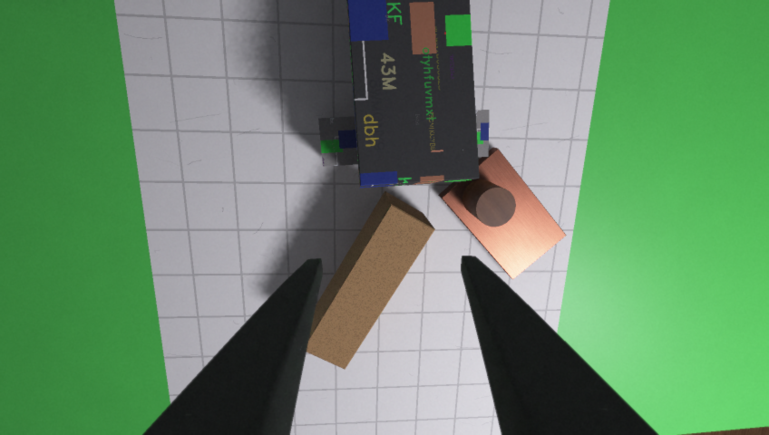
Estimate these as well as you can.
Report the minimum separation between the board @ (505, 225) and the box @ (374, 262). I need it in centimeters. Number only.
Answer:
1.9
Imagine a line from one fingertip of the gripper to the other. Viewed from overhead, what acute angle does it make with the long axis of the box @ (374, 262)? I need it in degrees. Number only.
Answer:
58
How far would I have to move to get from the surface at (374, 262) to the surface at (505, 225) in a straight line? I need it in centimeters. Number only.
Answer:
11.9
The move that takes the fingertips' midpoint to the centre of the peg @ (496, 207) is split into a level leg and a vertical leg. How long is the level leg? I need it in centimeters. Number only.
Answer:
9.1
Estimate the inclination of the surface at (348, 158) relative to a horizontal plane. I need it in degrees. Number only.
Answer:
0
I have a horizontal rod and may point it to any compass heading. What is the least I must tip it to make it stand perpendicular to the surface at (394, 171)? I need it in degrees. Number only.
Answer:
78
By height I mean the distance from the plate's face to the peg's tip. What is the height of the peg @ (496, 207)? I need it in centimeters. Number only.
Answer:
3.5
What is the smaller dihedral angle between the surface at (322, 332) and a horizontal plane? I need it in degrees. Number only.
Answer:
0
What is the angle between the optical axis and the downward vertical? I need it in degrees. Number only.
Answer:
16
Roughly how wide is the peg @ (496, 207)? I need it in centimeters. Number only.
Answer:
3.0
